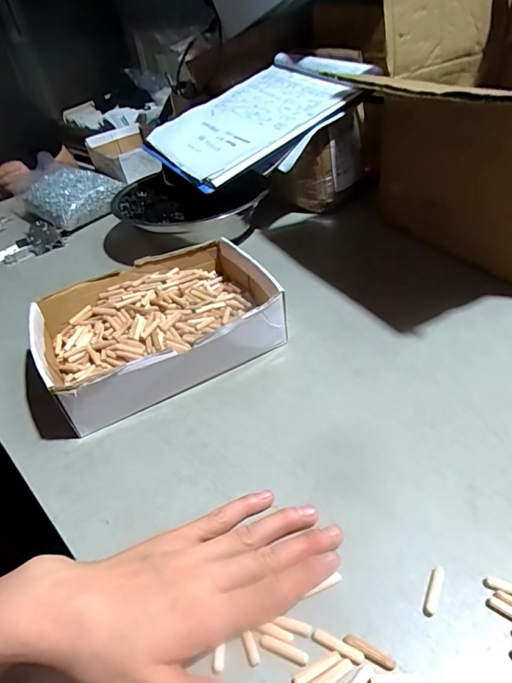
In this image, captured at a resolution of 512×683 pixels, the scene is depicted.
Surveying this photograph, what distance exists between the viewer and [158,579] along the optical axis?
26.3 cm

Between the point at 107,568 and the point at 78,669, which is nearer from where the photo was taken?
the point at 78,669

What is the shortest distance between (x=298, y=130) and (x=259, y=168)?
0.240ft

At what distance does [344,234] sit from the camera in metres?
0.670

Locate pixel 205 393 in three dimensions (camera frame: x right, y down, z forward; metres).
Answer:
(-0.052, 0.052, 0.432)

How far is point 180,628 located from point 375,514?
0.514 feet

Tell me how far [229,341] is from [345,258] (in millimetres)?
324

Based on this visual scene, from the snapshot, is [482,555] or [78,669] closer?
[78,669]

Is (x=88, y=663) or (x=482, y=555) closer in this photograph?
(x=88, y=663)

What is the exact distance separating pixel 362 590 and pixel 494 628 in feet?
0.254

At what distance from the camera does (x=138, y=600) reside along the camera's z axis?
0.250 m

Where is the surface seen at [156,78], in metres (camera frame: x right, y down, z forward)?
(-0.318, -0.837, 1.356)

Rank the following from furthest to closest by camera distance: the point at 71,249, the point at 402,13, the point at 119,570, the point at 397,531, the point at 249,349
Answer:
the point at 71,249, the point at 402,13, the point at 249,349, the point at 397,531, the point at 119,570

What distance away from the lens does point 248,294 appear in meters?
0.516

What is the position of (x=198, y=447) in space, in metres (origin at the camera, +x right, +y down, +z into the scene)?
(-0.051, 0.094, 0.377)

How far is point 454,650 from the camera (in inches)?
9.82

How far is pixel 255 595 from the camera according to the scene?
265 mm

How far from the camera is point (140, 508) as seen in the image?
0.342 m

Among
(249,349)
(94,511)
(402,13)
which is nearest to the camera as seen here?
(94,511)

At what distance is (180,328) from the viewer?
465 millimetres

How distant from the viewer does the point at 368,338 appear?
0.469 meters

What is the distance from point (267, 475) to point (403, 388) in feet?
0.516

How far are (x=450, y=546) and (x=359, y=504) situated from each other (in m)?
0.066
